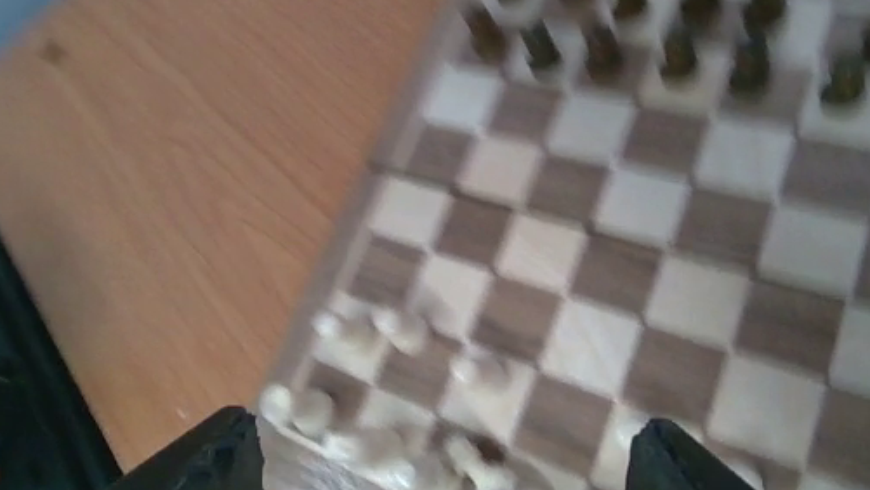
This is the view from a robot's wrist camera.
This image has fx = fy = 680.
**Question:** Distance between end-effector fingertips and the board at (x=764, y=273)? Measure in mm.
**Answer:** 183

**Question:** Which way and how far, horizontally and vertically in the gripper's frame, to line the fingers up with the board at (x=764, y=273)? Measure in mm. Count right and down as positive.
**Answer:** 111, 58

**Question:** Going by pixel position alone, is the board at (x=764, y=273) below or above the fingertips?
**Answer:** above

